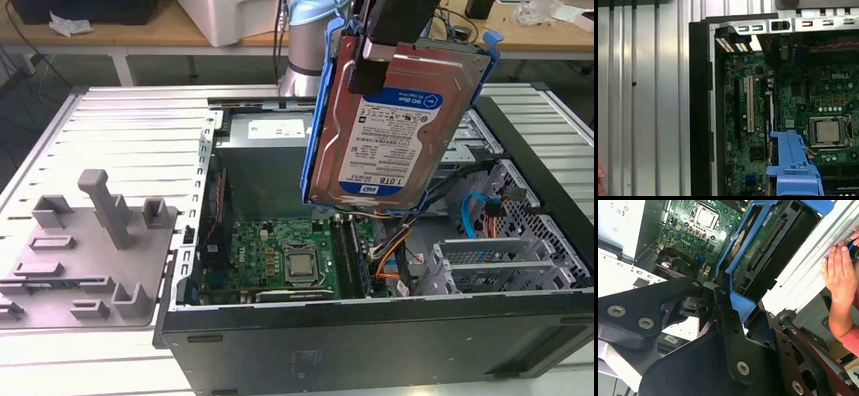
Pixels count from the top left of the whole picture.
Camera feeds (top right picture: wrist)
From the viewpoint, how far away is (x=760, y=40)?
0.393 meters

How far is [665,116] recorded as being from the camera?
21.05 inches

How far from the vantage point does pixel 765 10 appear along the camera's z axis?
1.675 feet

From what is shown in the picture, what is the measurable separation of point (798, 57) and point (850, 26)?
0.497 feet

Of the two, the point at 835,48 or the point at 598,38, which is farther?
the point at 598,38

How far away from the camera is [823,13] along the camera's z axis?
502 mm

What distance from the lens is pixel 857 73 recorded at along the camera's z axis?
1.497ft

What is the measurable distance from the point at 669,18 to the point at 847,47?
326mm

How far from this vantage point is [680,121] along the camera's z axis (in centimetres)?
52.8

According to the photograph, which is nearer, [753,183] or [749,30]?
[749,30]

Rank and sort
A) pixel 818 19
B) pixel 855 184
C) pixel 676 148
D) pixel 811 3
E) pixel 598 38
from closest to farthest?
pixel 818 19 → pixel 855 184 → pixel 811 3 → pixel 676 148 → pixel 598 38

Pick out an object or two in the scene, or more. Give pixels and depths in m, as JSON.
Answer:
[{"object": "disk", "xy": [794, 182], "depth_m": 0.132}]

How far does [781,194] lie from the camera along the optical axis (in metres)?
0.128

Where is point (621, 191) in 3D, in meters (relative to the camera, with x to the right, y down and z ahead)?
(-0.172, 0.152, 0.542)

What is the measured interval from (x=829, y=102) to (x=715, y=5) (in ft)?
0.815

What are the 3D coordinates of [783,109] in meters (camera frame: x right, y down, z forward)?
(0.086, 0.018, 0.479)

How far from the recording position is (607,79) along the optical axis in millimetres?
559

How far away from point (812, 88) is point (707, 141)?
8.30 inches
